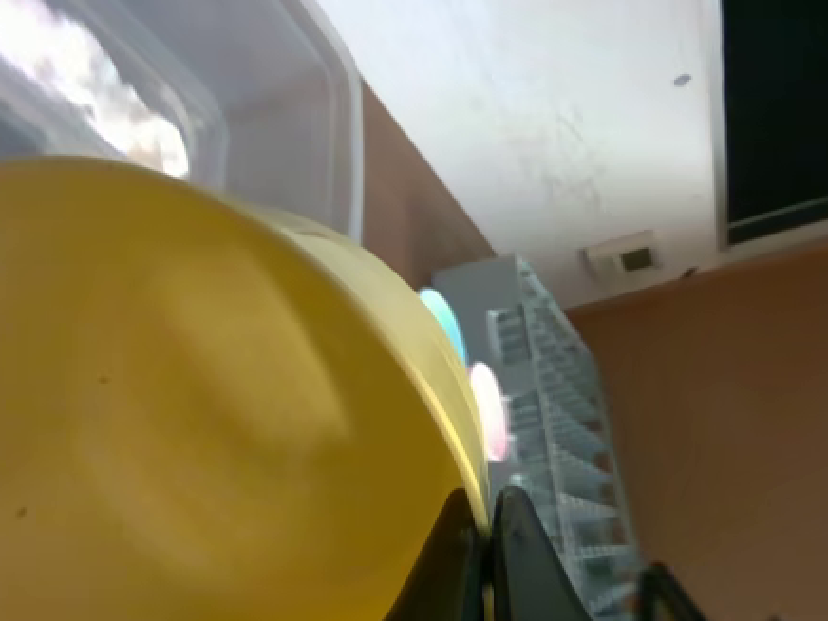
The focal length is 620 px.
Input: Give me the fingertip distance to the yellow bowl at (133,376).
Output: Estimated at 3.3 inches.
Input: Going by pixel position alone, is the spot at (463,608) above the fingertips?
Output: No.
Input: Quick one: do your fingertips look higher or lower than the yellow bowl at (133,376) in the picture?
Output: The fingertips are lower in the picture.
